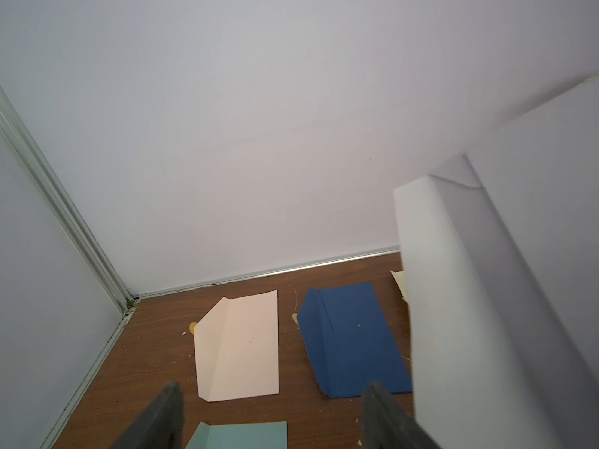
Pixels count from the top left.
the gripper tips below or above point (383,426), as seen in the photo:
Above.
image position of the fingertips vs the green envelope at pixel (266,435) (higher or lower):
Higher.
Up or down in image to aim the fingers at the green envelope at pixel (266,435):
Down.
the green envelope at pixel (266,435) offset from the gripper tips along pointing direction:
0.126 metres.
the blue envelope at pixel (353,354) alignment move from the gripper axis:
Right: 0.129 metres, down: 0.231 metres.
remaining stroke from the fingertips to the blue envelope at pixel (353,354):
0.215 metres.
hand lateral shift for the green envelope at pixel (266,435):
Left: 0.005 metres.
